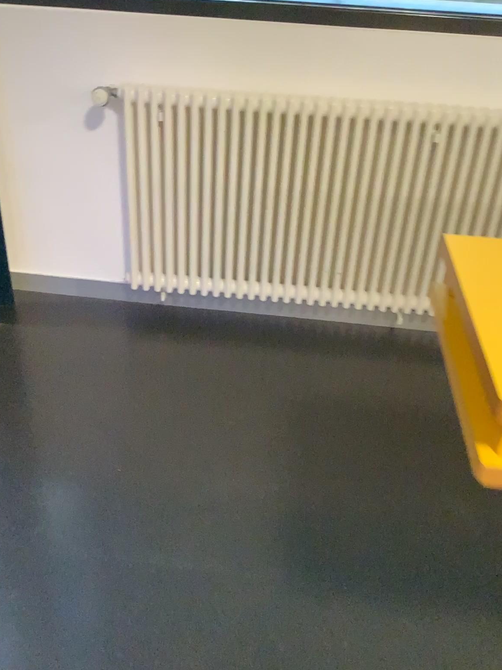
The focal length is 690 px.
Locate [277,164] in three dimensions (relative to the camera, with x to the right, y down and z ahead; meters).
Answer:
(0.09, -0.60, 2.40)

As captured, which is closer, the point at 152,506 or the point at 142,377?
the point at 152,506

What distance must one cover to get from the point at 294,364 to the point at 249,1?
122 centimetres

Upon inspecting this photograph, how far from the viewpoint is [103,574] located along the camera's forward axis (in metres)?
1.61

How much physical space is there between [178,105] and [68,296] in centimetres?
91

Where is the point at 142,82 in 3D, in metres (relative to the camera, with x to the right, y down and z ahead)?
(-0.37, -0.86, 2.34)

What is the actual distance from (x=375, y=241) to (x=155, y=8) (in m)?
1.09

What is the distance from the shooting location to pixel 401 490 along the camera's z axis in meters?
1.93

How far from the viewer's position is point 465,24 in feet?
7.20

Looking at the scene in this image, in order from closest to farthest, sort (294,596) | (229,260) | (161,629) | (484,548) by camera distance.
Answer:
(161,629)
(294,596)
(484,548)
(229,260)

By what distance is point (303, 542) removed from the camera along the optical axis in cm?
174

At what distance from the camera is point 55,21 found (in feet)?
7.53

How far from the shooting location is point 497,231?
2397 millimetres

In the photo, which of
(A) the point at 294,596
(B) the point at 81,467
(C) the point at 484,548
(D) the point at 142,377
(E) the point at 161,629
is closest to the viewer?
(E) the point at 161,629

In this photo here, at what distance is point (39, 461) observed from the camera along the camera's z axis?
1.94 meters

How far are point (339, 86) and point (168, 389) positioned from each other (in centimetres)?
115

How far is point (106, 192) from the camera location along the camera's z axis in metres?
2.58

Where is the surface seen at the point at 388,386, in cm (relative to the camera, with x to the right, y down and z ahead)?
(47, 18, 237)

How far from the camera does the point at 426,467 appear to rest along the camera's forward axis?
2023mm

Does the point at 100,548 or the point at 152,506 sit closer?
the point at 100,548

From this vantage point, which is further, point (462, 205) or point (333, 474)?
point (462, 205)

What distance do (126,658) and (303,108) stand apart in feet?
5.65

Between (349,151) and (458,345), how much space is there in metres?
1.51
